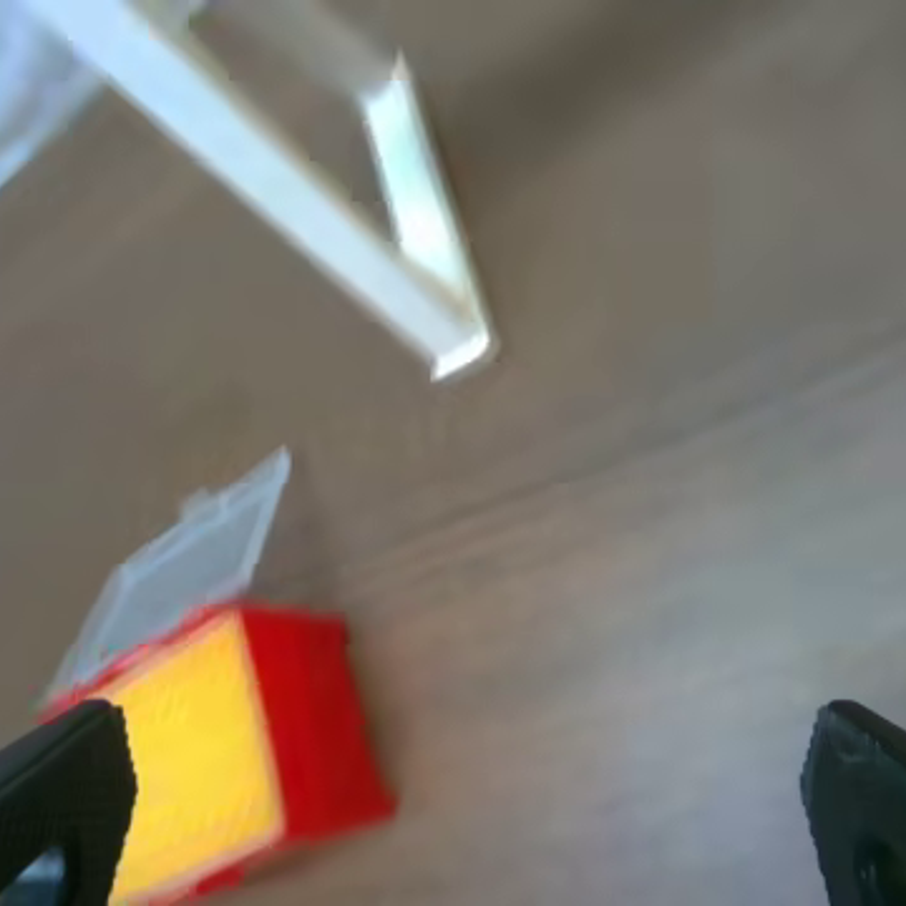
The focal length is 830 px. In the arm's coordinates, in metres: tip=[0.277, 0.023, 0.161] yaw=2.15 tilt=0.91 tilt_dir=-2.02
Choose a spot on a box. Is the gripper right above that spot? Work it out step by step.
Box: at (232, 731)
Spot straight below the gripper: (803, 692)
Gap right in the picture ≈ -0.177 m
Gap up in the picture ≈ -0.018 m
Picture right, in the arm's axes = (cos(yaw), sin(yaw)) = (cos(2.15), sin(2.15)) = (-0.547, 0.837)
Picture up, in the arm's axes = (-sin(yaw), cos(yaw)) = (-0.837, -0.547)
Move = gap right * picture right + gap up * picture up = -0.177 * (-0.547, 0.837) + (-0.018) * (-0.837, -0.547) = (0.112, -0.138) m
New position = tip + move = (0.277, 0.023) + (0.112, -0.138) = (0.389, -0.115) m
Length of the move = sqrt(0.112^2 + (-0.138)^2) = 0.178 m
Lined up (within 0.02 m)? 0.178 >= 0.02, so no
